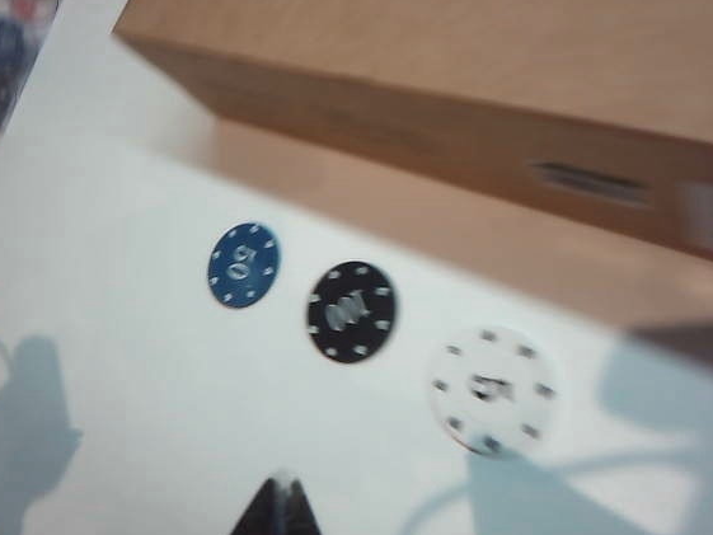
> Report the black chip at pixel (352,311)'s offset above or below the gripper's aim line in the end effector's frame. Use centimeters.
Down 5.0 centimeters
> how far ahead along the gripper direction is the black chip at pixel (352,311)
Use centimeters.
~11.2 centimeters
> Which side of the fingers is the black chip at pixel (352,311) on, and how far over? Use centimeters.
Right 1.3 centimeters
